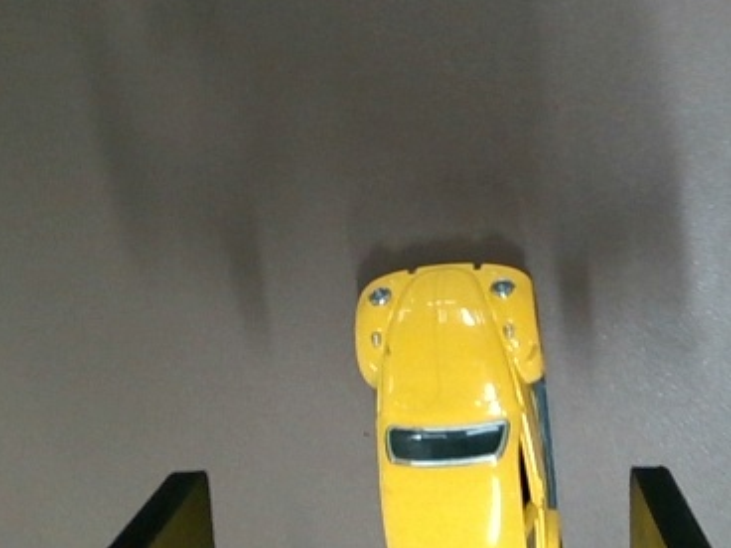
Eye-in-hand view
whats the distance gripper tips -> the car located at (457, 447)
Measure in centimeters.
1.2 centimeters, roughly.
